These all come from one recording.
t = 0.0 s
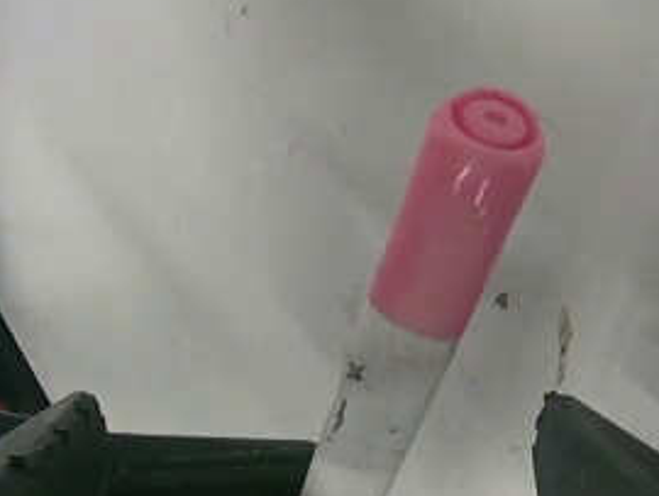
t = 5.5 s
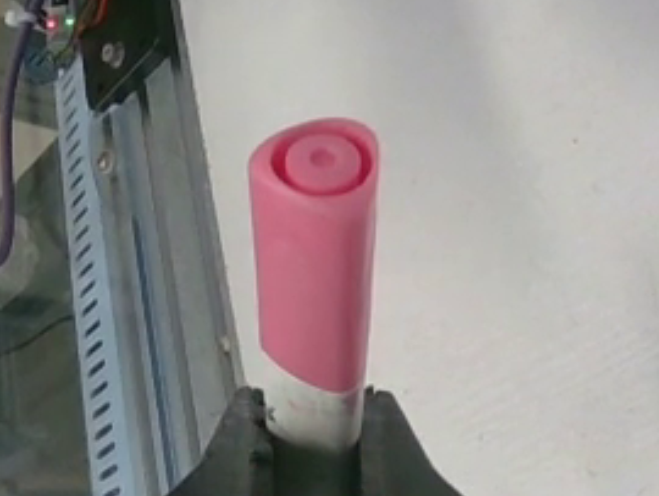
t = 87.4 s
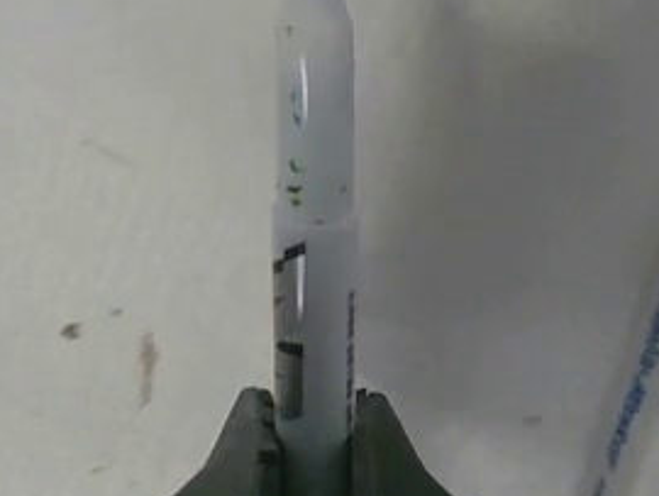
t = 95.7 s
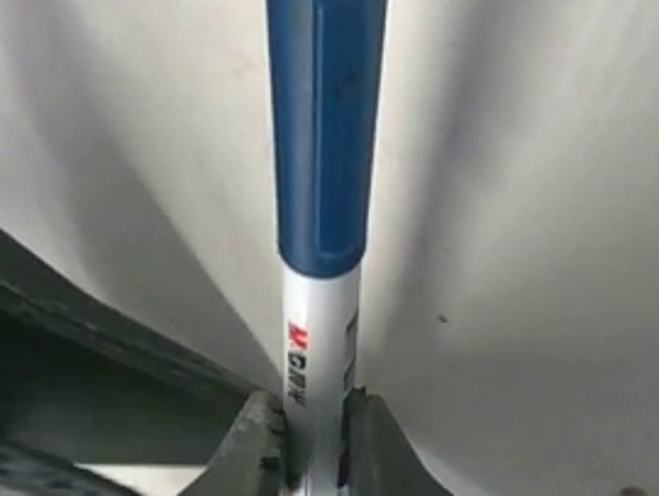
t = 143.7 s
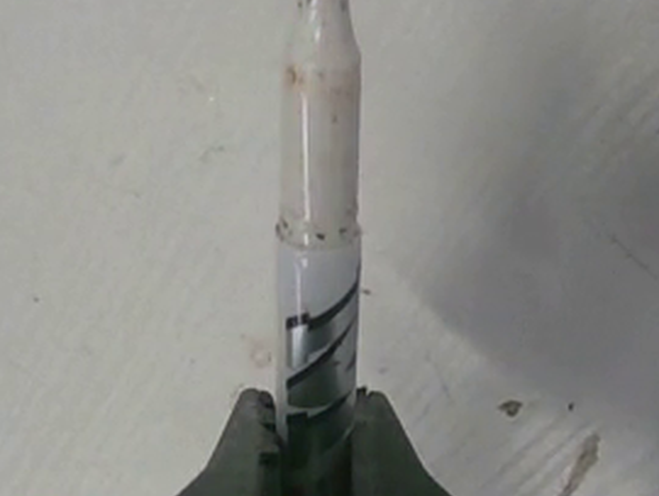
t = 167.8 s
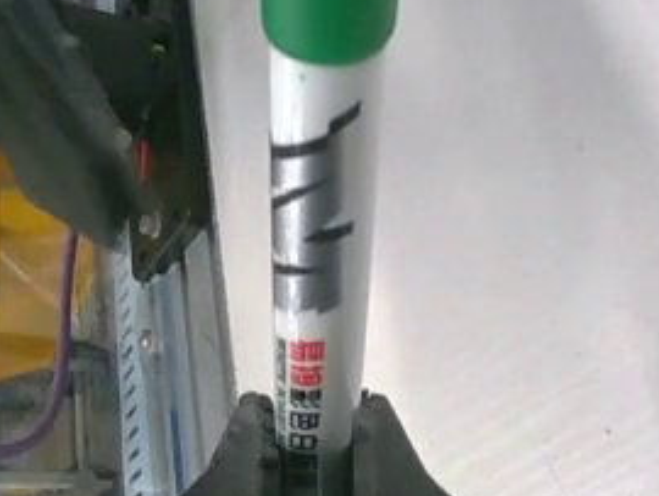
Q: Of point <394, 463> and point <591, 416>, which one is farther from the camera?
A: Point <591, 416>
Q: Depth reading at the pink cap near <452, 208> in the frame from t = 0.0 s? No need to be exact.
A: 10 cm
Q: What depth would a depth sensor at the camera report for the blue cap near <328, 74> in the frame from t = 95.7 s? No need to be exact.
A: 9 cm
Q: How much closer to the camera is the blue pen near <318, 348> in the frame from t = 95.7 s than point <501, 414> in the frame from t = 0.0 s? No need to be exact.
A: 6 cm
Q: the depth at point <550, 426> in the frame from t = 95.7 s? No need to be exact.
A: 12 cm
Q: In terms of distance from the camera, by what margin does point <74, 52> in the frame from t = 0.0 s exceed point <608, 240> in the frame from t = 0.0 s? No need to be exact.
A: 20 cm
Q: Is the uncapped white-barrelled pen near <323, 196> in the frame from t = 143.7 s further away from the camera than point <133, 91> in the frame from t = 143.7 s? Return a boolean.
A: False
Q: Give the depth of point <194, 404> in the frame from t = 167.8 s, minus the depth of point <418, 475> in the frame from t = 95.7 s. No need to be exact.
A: 30 cm
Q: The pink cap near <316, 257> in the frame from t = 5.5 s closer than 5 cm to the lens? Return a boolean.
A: False
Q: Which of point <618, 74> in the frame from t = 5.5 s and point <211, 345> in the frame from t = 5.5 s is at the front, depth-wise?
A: Point <618, 74> in the frame from t = 5.5 s
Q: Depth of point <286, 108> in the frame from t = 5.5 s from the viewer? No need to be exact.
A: 40 cm
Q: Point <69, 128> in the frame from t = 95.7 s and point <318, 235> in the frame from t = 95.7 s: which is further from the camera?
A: Point <69, 128> in the frame from t = 95.7 s
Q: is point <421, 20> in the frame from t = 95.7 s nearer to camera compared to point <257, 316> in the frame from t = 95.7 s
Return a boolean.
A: True
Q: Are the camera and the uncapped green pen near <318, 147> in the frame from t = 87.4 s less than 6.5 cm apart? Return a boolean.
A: False
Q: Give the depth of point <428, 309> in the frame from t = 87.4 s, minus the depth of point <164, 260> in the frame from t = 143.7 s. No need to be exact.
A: -5 cm
